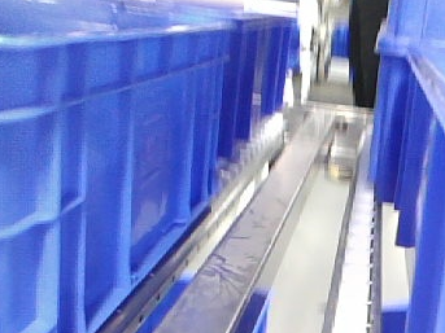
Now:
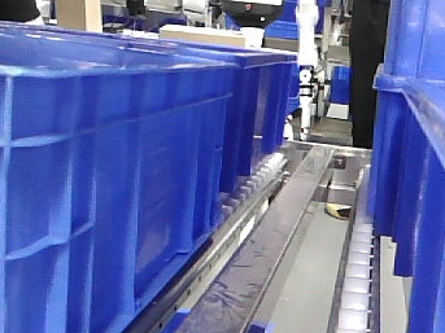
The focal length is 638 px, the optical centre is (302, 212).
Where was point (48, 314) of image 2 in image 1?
[40, 291]
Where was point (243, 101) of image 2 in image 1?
[241, 64]
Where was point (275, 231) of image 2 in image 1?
[275, 200]
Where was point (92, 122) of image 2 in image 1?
[80, 92]
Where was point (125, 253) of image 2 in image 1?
[119, 225]
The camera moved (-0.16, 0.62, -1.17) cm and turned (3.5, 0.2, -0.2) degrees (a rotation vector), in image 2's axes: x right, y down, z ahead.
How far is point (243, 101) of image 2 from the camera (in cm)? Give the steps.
Match in image 1: (241, 64)
Lens distortion: small
Corrected for the turn = (241, 64) rotated by (-3.5, -0.2, 0.2) degrees = (240, 104)
Disparity in x = 240 − 243 = -3 px, too small to triangulate
Estimated depth ≈ 72.1 cm
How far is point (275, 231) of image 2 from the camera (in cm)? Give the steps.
Match in image 1: (275, 200)
Lens distortion: small
Corrected for the turn = (275, 200) rotated by (-3.5, -0.2, 0.2) degrees = (273, 239)
Disparity in y = 239 − 231 = 8 px, too small to triangulate
Estimated depth ≈ 57.3 cm
